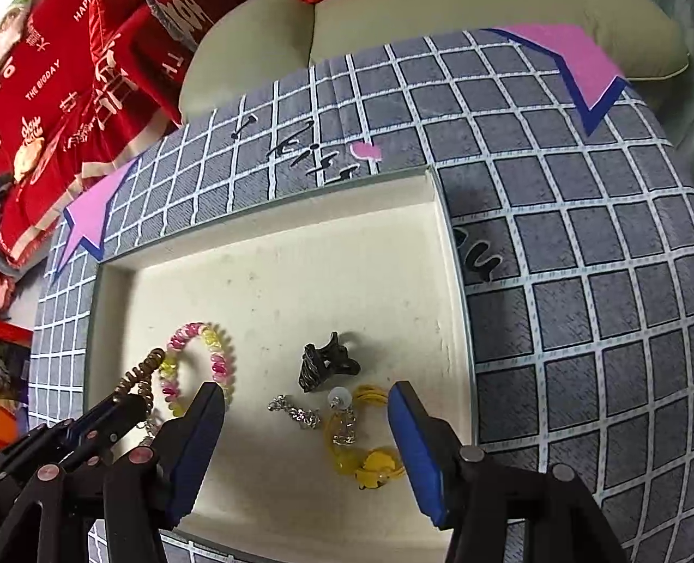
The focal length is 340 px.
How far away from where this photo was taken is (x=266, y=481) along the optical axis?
0.571ft

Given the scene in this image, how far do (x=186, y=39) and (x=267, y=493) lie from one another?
82.1 centimetres

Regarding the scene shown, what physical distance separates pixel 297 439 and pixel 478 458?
0.432ft

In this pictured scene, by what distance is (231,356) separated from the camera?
8.18 inches

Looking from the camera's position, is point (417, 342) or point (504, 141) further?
point (504, 141)

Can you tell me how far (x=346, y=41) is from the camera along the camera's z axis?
442 mm

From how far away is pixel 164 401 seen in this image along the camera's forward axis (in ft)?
0.704

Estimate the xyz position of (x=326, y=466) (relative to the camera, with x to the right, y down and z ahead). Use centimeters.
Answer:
(-0.9, 10.3, 16.8)

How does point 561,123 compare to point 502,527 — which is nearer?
point 502,527

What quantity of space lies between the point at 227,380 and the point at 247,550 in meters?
0.111

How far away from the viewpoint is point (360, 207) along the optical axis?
0.667ft

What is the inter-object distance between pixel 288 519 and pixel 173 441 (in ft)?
0.440

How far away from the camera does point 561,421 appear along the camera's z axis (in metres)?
0.141

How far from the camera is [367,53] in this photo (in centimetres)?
26.6

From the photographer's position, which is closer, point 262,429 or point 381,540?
point 381,540

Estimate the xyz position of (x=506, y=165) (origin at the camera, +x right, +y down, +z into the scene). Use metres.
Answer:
(0.106, -0.076, 0.194)

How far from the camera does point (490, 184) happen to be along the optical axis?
19.3 centimetres
